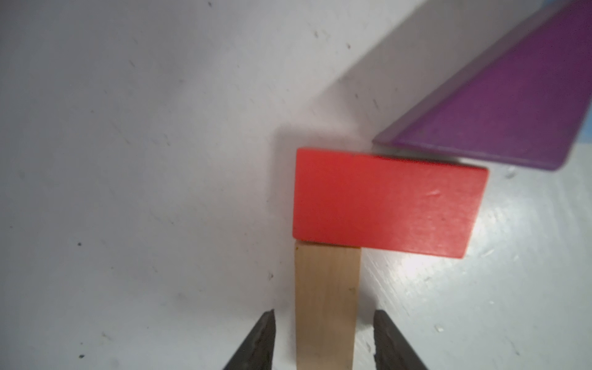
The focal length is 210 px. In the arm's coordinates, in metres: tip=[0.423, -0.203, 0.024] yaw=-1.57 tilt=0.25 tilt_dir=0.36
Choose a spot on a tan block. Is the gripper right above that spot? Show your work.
Tan block: pixel (326, 304)
Spot straight below the gripper: (308, 310)
Offset right in the image ≈ 0.008 m
Offset up in the image ≈ 0.013 m
Image right, in the arm's axes = (cos(yaw), sin(yaw)) = (cos(-1.57), sin(-1.57)) = (0.001, -1.000)
Image up, in the arm's axes = (-sin(yaw), cos(yaw)) = (1.000, 0.001)
Move = offset right × image right + offset up × image up = 0.008 × (0.001, -1.000) + 0.013 × (1.000, 0.001) = (0.013, -0.008) m
Goal = tip + move = (0.423, -0.203) + (0.013, -0.008) = (0.436, -0.211) m
Length of the move = √(0.013² + (-0.008)²) = 0.015 m
Lined up (within 0.02 m)? 0.015 < 0.02, so yes
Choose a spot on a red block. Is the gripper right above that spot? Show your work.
Red block: pixel (384, 202)
Spot straight below the gripper: (308, 310)
Offset right in the image ≈ 0.027 m
Offset up in the image ≈ 0.053 m
Image right, in the arm's axes = (cos(yaw), sin(yaw)) = (cos(-1.57), sin(-1.57)) = (0.001, -1.000)
Image up, in the arm's axes = (-sin(yaw), cos(yaw)) = (1.000, 0.001)
Move = offset right × image right + offset up × image up = 0.027 × (0.001, -1.000) + 0.053 × (1.000, 0.001) = (0.053, -0.027) m
Goal = tip + move = (0.423, -0.203) + (0.053, -0.027) = (0.476, -0.230) m
Length of the move = √(0.053² + (-0.027)²) = 0.059 m
Lined up (within 0.02 m)? 0.059 ≥ 0.02, so no
